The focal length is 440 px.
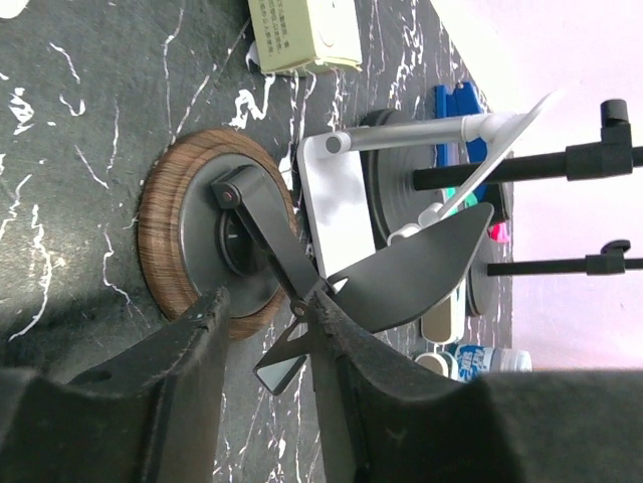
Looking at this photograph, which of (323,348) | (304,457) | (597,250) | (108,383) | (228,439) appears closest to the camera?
(108,383)

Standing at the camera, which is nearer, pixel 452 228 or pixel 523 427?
pixel 523 427

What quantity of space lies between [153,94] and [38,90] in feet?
0.146

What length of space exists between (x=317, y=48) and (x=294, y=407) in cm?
18.1

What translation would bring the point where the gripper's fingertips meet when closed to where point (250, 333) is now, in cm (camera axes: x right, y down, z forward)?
(-1.4, 2.3, 5.0)

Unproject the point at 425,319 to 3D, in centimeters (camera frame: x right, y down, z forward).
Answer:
(9.1, 7.0, 40.0)

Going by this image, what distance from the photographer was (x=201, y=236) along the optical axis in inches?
6.69

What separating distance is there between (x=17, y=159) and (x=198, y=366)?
0.279 feet

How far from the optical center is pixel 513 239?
84.7 cm

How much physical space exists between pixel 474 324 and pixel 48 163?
540 mm

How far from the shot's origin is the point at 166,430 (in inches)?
2.63

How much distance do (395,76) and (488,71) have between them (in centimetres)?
32.8

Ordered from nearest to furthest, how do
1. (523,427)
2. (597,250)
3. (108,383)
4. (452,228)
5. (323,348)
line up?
(523,427)
(108,383)
(323,348)
(452,228)
(597,250)

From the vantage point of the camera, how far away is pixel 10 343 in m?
0.116

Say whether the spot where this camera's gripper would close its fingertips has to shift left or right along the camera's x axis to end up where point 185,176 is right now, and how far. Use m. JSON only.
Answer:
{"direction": "left", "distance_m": 0.034}

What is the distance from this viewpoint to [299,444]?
0.238 meters

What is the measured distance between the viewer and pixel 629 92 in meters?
0.684

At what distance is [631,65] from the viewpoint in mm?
618

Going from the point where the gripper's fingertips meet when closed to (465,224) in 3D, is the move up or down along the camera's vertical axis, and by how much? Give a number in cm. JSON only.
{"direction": "up", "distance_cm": 2.5}

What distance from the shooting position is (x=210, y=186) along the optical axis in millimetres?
173

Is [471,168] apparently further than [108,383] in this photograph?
Yes

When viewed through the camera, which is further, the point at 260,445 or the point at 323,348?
the point at 260,445

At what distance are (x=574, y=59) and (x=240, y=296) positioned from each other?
2.021 ft

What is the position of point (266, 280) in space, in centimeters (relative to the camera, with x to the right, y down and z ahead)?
(-2.6, 1.8, 20.2)

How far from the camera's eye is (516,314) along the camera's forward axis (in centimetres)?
81.6

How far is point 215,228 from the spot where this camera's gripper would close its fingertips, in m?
0.045

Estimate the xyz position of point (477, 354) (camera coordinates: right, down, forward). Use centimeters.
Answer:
(15.8, 11.6, 46.2)
